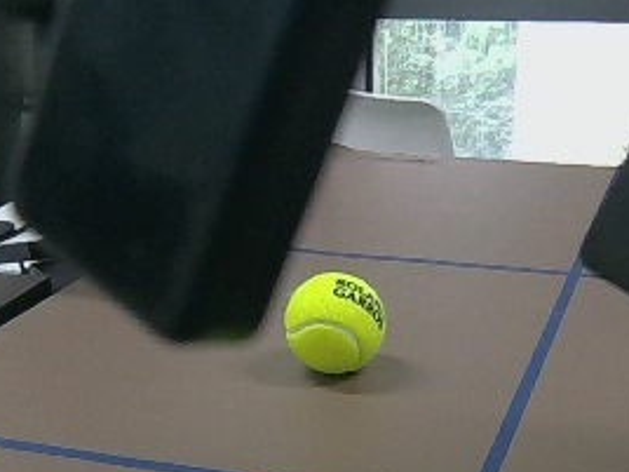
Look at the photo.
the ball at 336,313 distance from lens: 71.2 centimeters
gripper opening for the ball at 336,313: 6.5 centimeters
